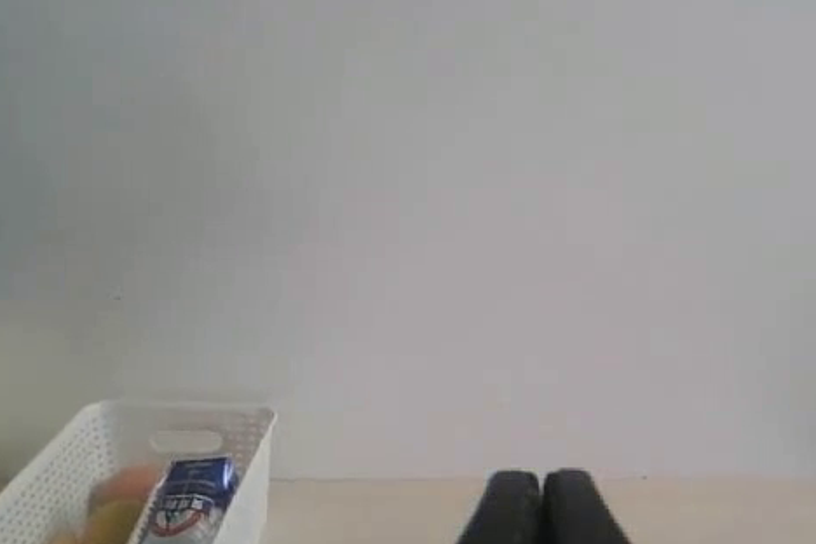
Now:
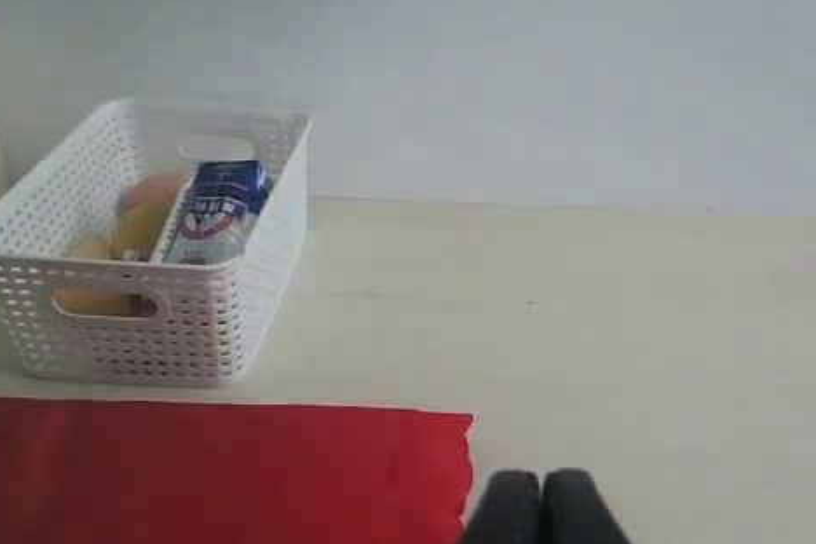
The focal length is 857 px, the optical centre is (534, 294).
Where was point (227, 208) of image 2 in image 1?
[196, 505]
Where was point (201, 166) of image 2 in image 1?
[173, 466]
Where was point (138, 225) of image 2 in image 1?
[109, 523]
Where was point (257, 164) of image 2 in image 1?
[225, 460]
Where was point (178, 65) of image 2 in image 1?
[157, 367]
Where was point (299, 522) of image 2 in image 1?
out of view
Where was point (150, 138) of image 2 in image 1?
[125, 435]
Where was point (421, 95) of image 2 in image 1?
[377, 384]
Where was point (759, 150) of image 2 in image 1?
[683, 422]
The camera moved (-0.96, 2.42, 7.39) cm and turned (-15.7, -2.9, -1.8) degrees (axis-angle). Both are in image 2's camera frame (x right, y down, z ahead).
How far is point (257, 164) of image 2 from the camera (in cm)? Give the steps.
Match in image 1: (225, 460)
Lens distortion: small
Without the rotation = (225, 460) rotated by (15.7, 2.9, 1.8) degrees = (276, 213)
Shift in y = 213 - 164 = 49 px
Pixels from centre = 213 - 294 = -81 px
Depth = (focal length · move down - pixels from centre · move ahead) / shift = (857 · 2.42 - (-81) · 7.39) / 49 = (2073.94 - (-598.59)) / 49 = 2672.53 / 49 = 54.5 cm
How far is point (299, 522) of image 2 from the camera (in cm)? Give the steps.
Match in image 1: out of view, so can't triangulate
Depth ≈ 41.9 cm
